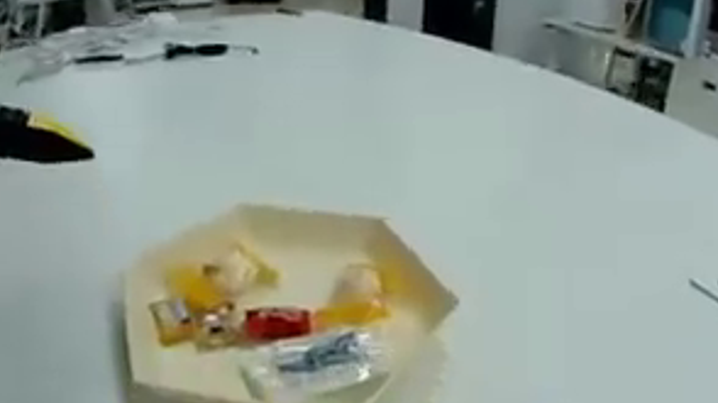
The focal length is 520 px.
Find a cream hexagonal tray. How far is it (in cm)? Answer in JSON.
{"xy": [308, 245], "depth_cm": 40.9}
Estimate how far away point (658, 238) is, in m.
0.46
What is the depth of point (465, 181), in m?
0.55
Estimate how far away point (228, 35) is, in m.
1.32
